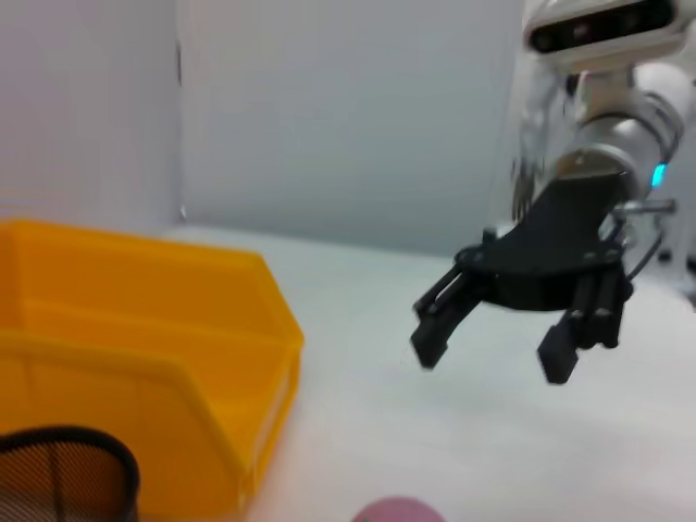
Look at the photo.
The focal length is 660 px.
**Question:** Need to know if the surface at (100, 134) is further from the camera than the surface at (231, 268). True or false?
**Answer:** True

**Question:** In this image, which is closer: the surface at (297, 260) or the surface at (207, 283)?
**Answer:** The surface at (207, 283)

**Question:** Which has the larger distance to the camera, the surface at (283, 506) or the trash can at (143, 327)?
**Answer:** The trash can at (143, 327)

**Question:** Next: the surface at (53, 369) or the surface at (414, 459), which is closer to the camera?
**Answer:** The surface at (53, 369)

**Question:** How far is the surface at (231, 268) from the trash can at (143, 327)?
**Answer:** 8.6 cm

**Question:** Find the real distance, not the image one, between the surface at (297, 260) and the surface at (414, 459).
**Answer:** 33.3 cm

